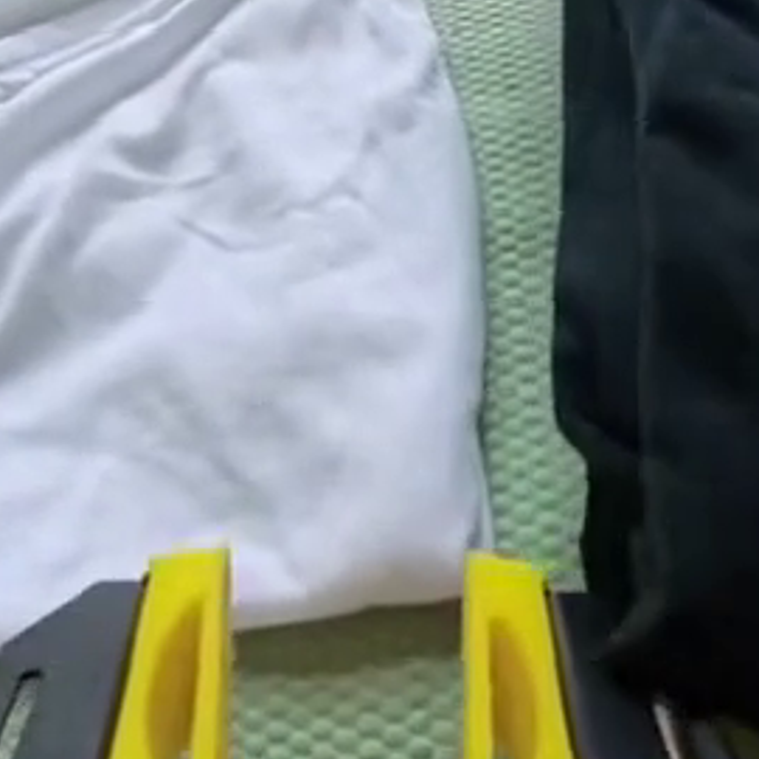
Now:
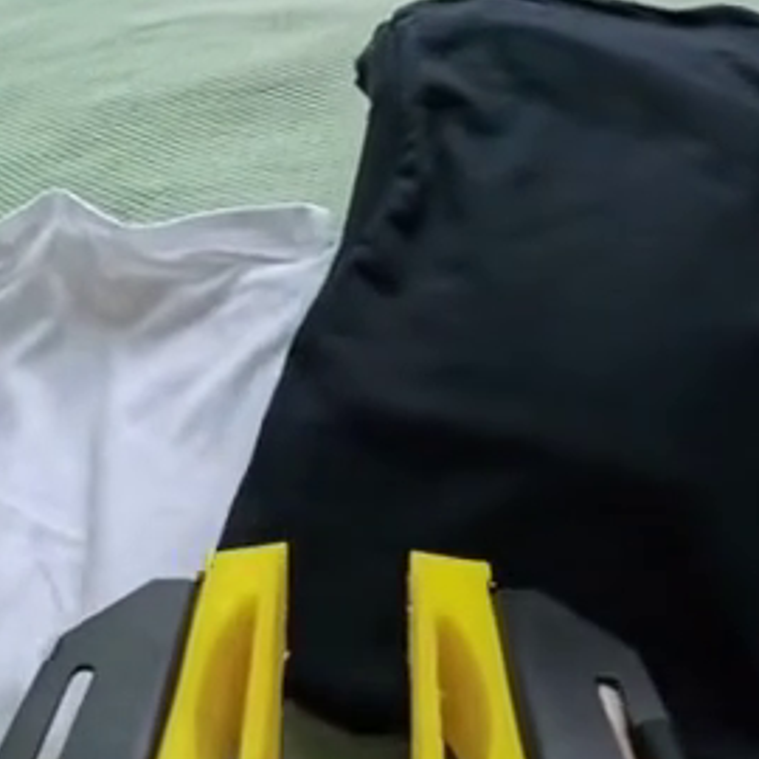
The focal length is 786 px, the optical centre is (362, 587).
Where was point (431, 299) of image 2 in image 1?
out of view
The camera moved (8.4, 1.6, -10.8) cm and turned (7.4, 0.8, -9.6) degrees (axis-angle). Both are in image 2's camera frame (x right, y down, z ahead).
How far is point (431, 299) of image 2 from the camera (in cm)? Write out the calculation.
Match in image 1: out of view, so can't triangulate
Depth: about 23.3 cm
